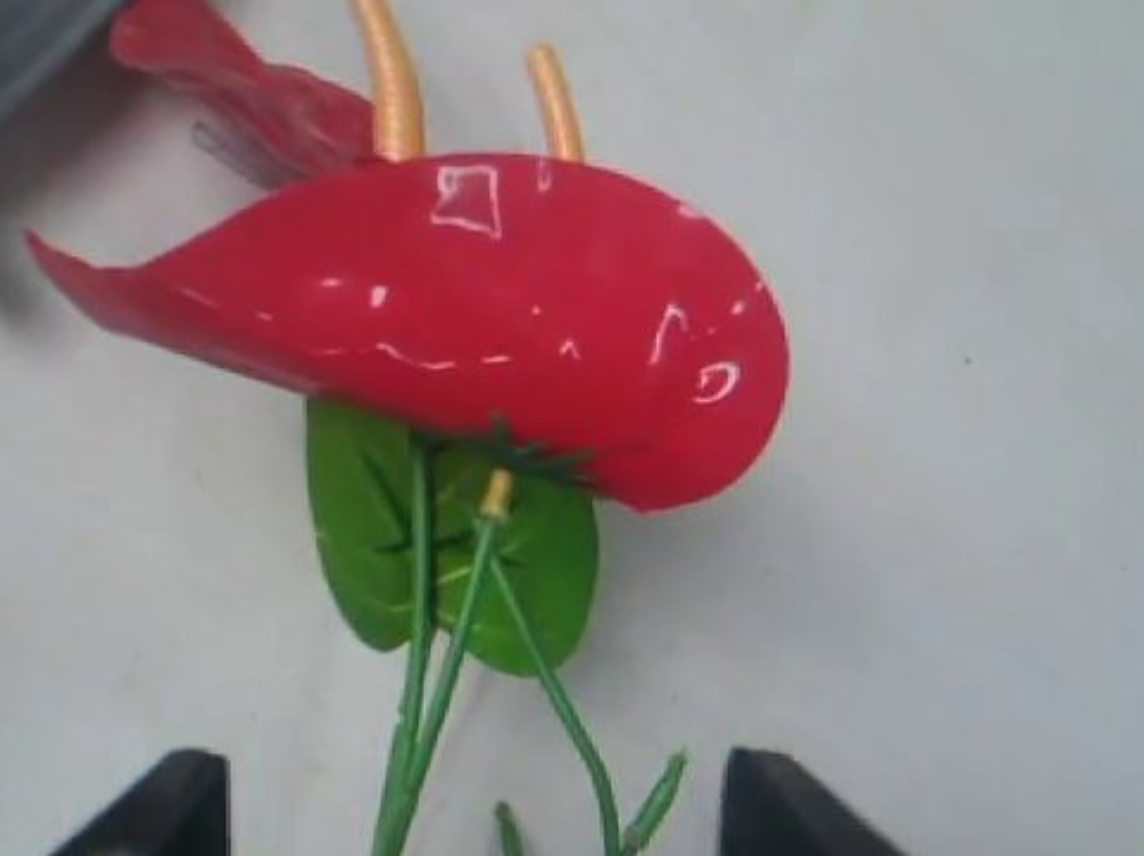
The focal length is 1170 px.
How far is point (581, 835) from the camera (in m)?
0.269
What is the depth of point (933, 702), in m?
0.315
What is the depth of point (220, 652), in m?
0.232
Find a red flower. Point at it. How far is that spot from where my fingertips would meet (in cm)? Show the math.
Where the fingertips would meet: at (481, 832), depth ~ 12.0 cm
Red flower: at (550, 303), depth ~ 16.0 cm
Ahead = object depth - fingertip depth = 16.0 - 12.0 = 4.0 cm
Right of the fingertips ~ 0.9 cm
Down from the fingertips ~ -6.2 cm
Distance = sqrt(ahead**2 + right**2 + down**2) = sqrt(4.0**2 + 0.9**2 + (-6.2)**2) = 7.4 cm
